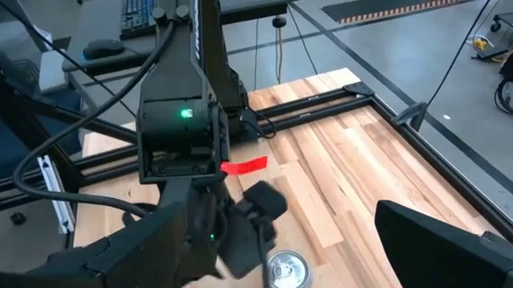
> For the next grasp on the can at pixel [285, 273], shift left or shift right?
It's right for the can at pixel [285, 273].
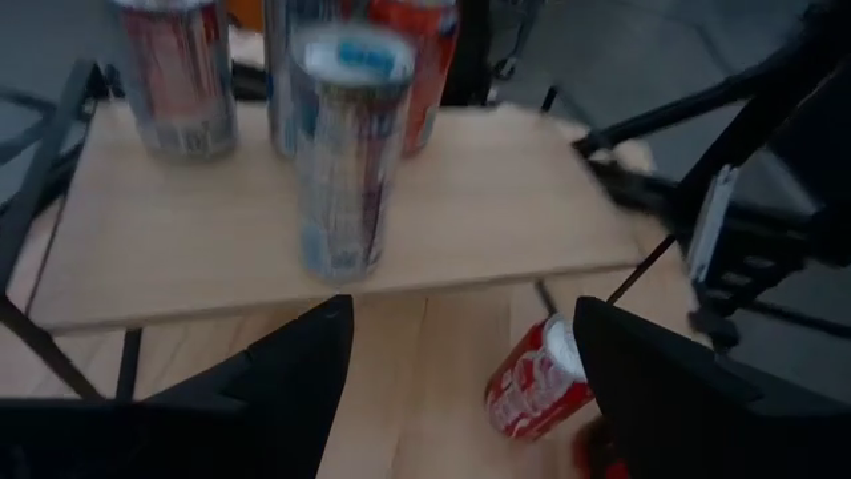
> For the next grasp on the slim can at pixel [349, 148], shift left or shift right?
It's left for the slim can at pixel [349, 148].
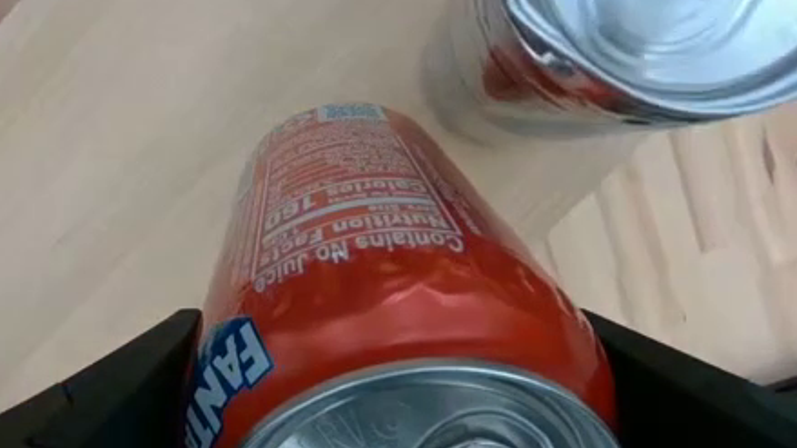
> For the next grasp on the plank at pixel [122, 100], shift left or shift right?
It's left for the plank at pixel [122, 100].
